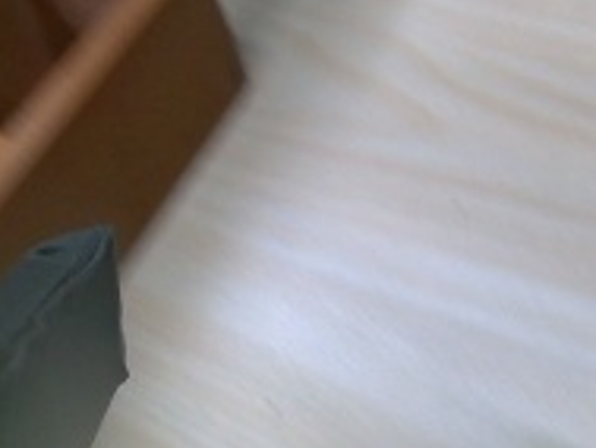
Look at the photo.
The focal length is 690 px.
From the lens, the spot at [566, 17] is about 200 mm away.
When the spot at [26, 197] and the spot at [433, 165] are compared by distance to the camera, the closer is the spot at [26, 197].
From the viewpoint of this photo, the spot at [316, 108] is 203 mm away.
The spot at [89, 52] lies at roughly 166 mm from the camera.
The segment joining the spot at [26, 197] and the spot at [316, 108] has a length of 86 mm.
